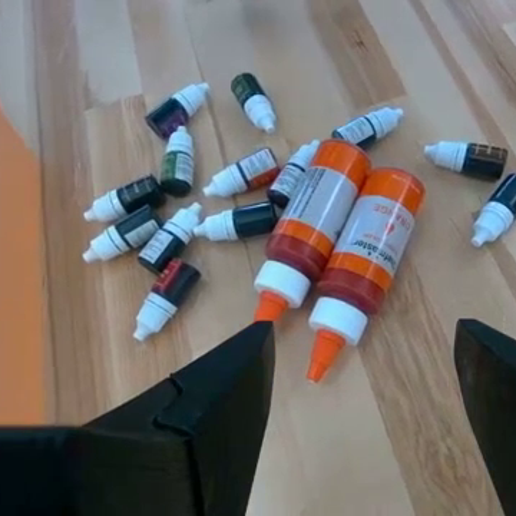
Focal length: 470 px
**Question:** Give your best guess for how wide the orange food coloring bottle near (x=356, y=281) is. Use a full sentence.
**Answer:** The true width of the orange food coloring bottle near (x=356, y=281) is 3.3 cm.

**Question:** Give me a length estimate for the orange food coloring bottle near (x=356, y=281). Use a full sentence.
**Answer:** The overall length of the orange food coloring bottle near (x=356, y=281) works out to 11.9 cm.

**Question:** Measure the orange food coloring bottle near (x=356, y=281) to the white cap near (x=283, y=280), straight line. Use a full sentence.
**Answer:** Measured in 3D, the distance from the orange food coloring bottle near (x=356, y=281) to the white cap near (x=283, y=280) is 3.7 cm.

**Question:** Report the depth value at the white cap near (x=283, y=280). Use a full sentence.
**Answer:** The white cap near (x=283, y=280) appears at a camera distance of 23.6 cm.

